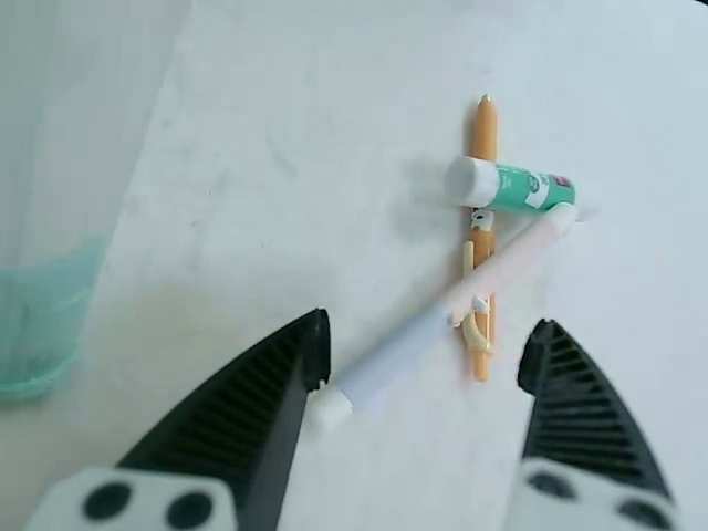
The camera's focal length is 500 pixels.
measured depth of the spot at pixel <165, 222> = 19.3 centimeters
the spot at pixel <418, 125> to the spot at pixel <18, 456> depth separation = 9.6 centimeters
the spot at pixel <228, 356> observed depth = 18.1 centimeters
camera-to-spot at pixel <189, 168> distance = 20.5 centimeters
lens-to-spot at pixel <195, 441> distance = 8.6 centimeters
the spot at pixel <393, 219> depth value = 22.2 centimeters
